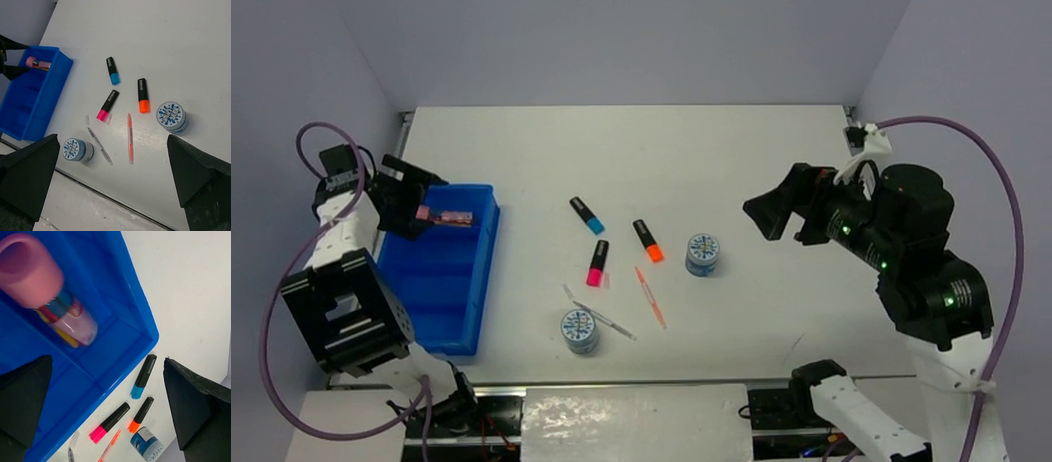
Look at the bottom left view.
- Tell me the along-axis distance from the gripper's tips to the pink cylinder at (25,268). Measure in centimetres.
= 5.1
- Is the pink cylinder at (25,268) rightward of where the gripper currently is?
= no
